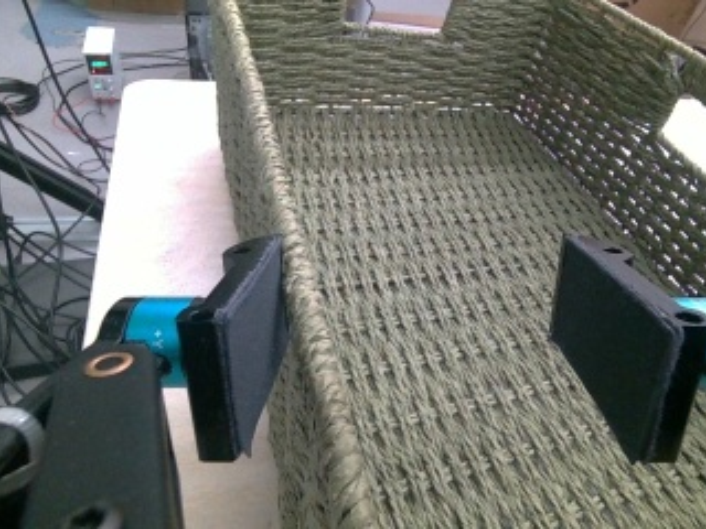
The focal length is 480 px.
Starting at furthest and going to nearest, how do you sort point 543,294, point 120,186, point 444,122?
point 444,122, point 120,186, point 543,294

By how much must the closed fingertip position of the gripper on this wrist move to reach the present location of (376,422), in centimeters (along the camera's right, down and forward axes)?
(-0.6, 6.0, 9.1)

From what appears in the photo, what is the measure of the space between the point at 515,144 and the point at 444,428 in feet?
0.816

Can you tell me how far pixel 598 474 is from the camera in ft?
0.638

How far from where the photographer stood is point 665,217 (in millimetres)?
272

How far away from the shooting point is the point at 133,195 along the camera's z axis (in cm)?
32.0

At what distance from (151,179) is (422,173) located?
0.186 m

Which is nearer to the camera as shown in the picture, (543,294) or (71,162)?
(543,294)

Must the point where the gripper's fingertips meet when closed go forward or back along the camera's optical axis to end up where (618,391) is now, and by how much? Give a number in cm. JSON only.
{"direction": "back", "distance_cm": 3.4}

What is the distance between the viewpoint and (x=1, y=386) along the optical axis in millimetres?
840

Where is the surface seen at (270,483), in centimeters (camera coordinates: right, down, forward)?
(-3.4, 9.1, 19.9)

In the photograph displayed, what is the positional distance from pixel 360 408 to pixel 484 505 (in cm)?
6.2

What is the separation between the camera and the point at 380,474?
18.8 cm

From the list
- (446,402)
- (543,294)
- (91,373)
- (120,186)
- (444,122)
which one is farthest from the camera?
(444,122)

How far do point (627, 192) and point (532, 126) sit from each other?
111 millimetres

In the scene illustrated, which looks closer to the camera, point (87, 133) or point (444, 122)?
point (444, 122)

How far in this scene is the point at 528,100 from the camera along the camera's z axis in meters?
0.385

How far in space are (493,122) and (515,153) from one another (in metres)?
0.042

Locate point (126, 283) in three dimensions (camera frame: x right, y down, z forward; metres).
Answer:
(-0.123, 0.010, 0.267)

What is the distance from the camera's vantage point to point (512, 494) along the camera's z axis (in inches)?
7.33

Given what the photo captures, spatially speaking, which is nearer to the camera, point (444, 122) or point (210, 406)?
point (210, 406)

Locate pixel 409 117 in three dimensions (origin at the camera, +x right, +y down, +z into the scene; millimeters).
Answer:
(44, -115, 373)

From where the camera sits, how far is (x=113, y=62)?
5.036ft

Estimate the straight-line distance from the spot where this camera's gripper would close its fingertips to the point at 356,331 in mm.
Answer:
125

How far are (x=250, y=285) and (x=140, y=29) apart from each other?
2292 millimetres

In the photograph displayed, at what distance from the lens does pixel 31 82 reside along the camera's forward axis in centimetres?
162.4

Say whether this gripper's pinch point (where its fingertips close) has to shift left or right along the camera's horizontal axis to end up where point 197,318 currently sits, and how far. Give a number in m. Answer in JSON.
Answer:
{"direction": "left", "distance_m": 0.040}
